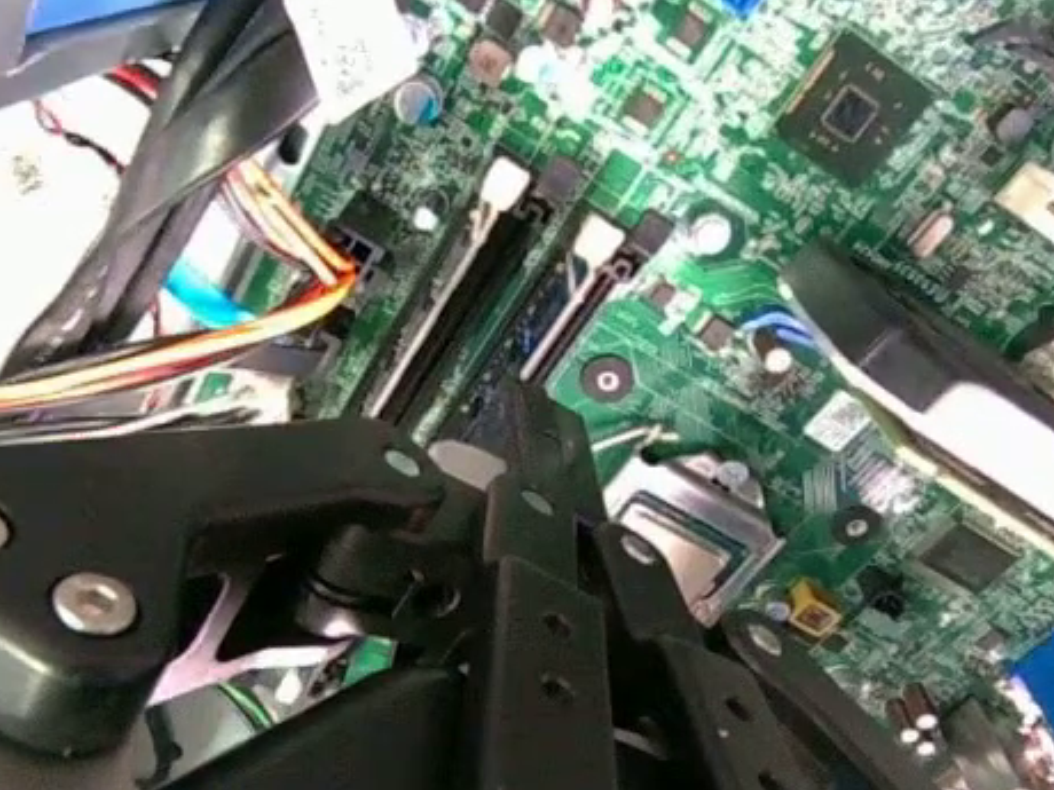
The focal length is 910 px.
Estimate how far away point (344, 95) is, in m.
0.109
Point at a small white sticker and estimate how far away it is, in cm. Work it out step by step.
Location: (344, 17)
Opposite edges: (300, 46), (398, 12)
Apparent span = √((398 − 300)² + (46 − 12)²) = 104 px
Physical span ≈ 1.2 cm
Depth = focal length × physical span ÷ apparent span = 910 × 1.2 ÷ 104 = 10.5 cm
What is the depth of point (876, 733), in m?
0.113
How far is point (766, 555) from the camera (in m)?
0.225
